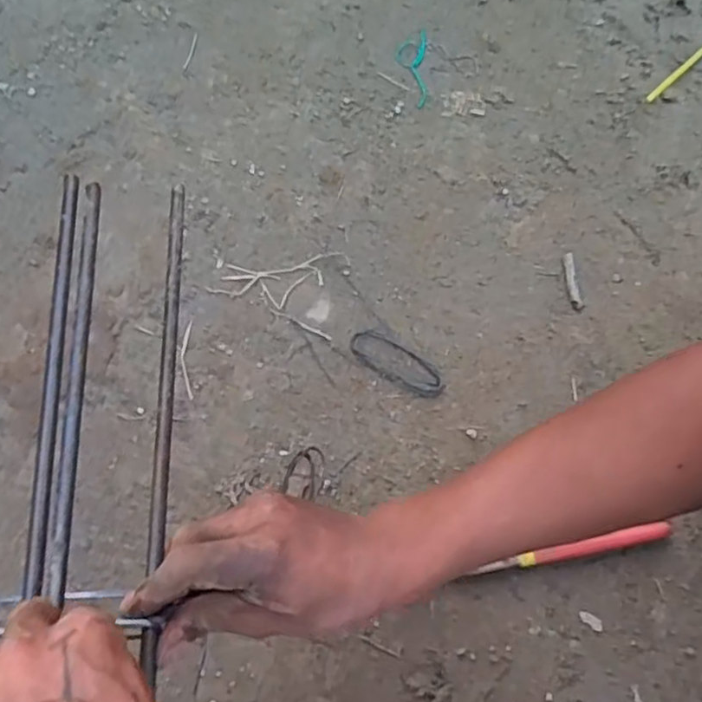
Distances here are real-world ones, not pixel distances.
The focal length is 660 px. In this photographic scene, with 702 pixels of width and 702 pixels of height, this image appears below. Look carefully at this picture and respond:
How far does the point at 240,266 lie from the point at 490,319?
232 millimetres

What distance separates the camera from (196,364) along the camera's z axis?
1.870ft

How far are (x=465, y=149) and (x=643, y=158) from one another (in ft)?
0.59

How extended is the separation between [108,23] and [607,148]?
54.8 centimetres

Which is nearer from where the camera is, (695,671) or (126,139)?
(695,671)

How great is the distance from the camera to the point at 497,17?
68.5 centimetres

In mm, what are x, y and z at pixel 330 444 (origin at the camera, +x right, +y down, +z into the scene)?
(-16, 76, 564)

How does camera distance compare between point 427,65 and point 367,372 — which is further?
point 427,65

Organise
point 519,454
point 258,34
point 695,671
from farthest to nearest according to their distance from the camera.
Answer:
1. point 258,34
2. point 695,671
3. point 519,454

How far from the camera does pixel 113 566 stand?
540 mm

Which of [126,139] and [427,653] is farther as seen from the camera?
[126,139]

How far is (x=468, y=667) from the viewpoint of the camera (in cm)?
51.7

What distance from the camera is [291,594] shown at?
0.33m

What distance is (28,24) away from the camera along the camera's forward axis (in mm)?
696

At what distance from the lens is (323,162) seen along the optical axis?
2.080ft

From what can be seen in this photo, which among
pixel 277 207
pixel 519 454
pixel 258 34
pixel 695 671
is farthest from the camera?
pixel 258 34

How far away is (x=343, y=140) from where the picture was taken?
0.64m

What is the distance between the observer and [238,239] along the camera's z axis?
60.4 centimetres

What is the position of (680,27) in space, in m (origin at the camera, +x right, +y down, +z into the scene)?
(0.364, -0.357, 0.675)

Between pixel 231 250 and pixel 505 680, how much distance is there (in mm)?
415

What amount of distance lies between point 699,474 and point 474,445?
0.25m

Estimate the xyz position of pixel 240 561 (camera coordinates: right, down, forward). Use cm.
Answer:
(-5.0, 9.5, 31.8)

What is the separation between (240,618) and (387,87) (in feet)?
1.72
